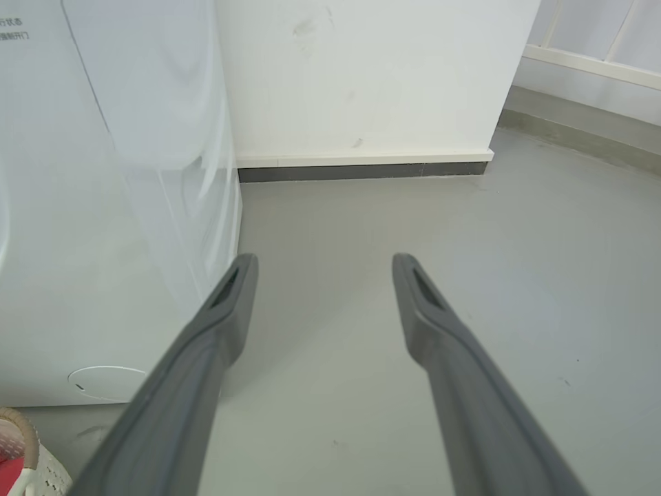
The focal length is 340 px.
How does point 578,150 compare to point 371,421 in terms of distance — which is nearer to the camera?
point 371,421

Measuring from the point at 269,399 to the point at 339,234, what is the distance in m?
0.40

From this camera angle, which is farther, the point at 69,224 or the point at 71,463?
the point at 71,463

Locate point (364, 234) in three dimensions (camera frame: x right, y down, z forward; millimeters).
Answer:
(79, -32, 791)

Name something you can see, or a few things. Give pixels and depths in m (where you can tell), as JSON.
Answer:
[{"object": "grey band", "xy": [624, 149]}, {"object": "white wall", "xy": [363, 74], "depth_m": 0.777}, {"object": "smooth grey floor", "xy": [500, 290], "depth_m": 0.684}, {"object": "dark skirting strip", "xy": [363, 170], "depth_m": 0.938}]

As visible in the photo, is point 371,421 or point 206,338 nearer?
point 206,338

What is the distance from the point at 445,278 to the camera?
2.295 ft

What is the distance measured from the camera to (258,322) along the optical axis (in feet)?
1.99

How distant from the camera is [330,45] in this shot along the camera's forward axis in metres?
0.73

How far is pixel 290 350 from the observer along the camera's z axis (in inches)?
22.40

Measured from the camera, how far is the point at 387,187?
3.059 ft

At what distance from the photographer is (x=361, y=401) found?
0.51 m

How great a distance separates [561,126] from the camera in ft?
3.73

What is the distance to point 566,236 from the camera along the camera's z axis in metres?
0.81

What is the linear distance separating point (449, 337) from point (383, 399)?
1.593 ft

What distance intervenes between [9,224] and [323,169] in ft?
2.48

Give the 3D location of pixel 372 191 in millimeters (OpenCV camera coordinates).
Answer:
(114, -154, 920)

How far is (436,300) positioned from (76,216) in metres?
0.26
